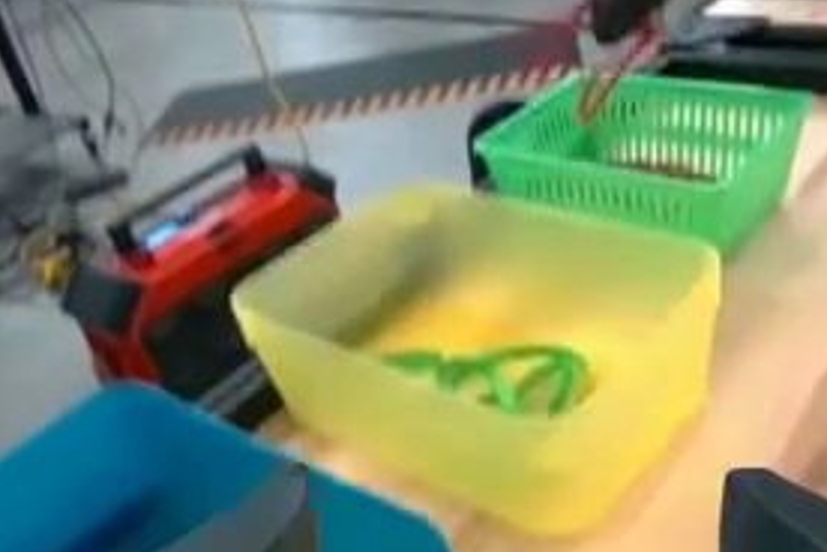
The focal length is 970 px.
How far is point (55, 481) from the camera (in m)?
0.38
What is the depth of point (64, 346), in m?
2.27
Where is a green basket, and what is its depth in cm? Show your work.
Location: (672, 121)
Edges: (521, 109), (785, 179)
Apparent size = sqrt((785 - 521)^2 + (179 - 109)^2) = 273 px
True size: about 15.4 cm
Depth = focal length * true size / apparent size = 970 * 15.4 / 273 = 54.7 cm
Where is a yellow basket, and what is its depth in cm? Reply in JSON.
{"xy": [450, 271], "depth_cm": 50.5}
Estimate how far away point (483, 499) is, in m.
0.38
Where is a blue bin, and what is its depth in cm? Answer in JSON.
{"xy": [100, 493], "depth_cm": 39.4}
